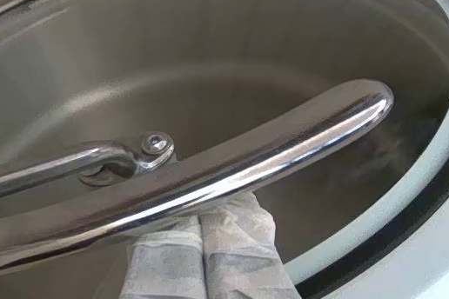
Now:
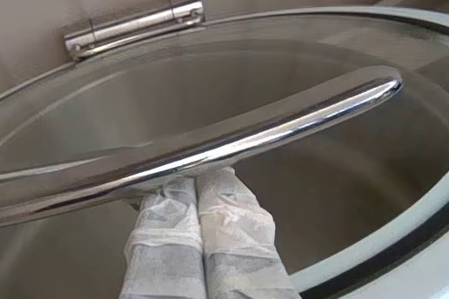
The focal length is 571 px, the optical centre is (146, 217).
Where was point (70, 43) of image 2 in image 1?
out of view
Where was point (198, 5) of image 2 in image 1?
out of view
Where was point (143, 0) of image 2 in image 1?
out of view
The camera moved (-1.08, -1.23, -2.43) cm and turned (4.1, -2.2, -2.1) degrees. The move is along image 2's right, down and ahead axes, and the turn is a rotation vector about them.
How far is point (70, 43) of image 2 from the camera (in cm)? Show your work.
Same point in image 1: out of view, so can't triangulate
Depth by eye ≈ 46.3 cm
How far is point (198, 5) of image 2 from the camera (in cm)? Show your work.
Same point in image 1: out of view, so can't triangulate
Depth by eye ≈ 47.9 cm
